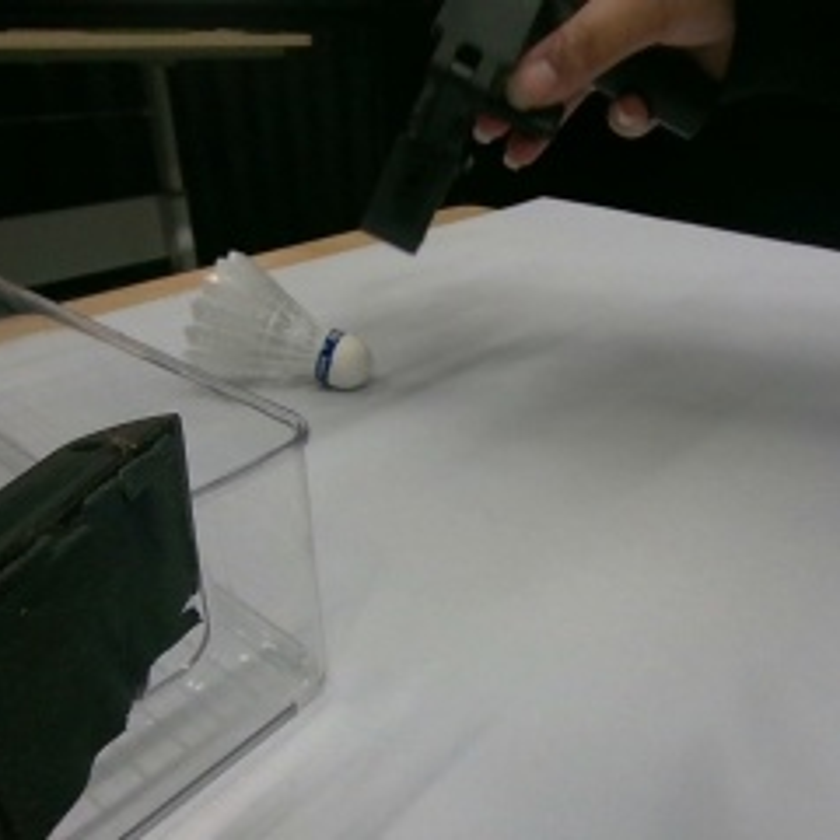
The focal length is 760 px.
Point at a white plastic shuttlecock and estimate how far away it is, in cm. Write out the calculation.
Pixel: (260, 341)
Edges: (201, 296), (325, 386)
Span in the image = √((325 - 201)² + (386 - 296)²) = 153 px
Actual span ≈ 6.8 cm
Distance = focal length × actual span / span in the image = 760 × 6.8 / 153 = 33.8 cm
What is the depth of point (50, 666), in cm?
6.5
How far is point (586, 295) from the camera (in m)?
0.492
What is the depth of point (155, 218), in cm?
197.2
